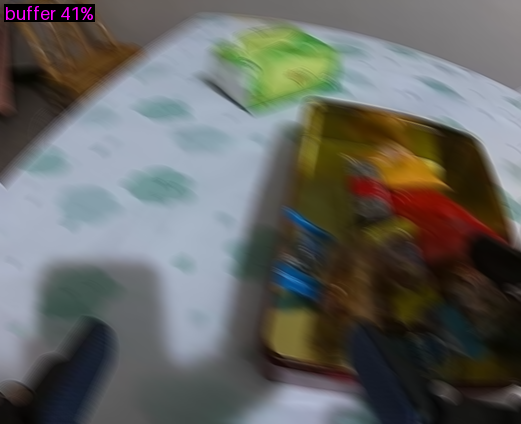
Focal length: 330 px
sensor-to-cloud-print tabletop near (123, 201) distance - 27.9 cm
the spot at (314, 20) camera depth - 111.5 cm
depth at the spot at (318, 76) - 37.4 cm
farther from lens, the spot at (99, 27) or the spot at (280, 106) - the spot at (99, 27)
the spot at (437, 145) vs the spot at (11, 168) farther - the spot at (11, 168)
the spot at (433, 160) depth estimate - 31.1 cm
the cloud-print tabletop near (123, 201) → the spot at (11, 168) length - 146.0 cm
